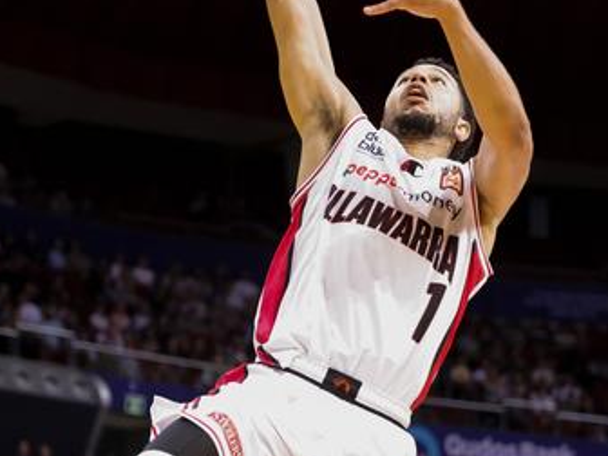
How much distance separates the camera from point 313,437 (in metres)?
5.86

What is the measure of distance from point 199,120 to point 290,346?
100 feet

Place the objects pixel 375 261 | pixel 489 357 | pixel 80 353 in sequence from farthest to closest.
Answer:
pixel 489 357, pixel 80 353, pixel 375 261

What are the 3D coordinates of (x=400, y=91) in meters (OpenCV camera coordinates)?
(0.35, -0.49, 6.57)

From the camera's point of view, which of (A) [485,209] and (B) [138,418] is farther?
(B) [138,418]

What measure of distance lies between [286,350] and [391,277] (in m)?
0.43

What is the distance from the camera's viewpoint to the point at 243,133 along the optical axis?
36.9m

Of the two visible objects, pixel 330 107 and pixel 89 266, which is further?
pixel 89 266

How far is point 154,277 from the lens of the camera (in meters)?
32.3

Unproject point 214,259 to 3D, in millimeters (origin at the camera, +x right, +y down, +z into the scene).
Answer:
(-1652, 585, 33990)

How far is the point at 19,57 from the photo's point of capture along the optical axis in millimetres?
33201

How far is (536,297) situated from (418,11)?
3037 centimetres

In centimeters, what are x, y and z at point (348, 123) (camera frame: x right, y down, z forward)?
(16, -37, 652)

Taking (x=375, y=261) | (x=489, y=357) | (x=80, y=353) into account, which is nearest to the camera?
(x=375, y=261)

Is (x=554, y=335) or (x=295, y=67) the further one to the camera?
(x=554, y=335)

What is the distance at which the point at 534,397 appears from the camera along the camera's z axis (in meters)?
31.5

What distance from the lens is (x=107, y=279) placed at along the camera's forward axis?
30.6 m

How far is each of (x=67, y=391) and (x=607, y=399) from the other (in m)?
10.9

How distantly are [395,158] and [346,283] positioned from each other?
0.56m

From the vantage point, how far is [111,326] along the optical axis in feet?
94.0

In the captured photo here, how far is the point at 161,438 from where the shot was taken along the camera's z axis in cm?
576

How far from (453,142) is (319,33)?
62 centimetres

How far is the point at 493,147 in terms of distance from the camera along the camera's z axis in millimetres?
6270
